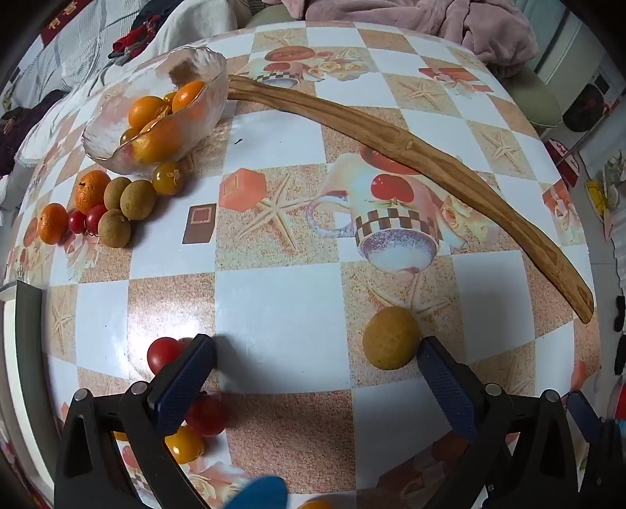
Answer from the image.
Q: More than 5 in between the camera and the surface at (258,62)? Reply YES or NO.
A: YES
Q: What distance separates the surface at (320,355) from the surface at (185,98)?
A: approx. 7.5 in
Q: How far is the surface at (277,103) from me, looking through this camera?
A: approx. 5.9 in
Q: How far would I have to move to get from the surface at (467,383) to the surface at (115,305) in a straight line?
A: approx. 7.5 in
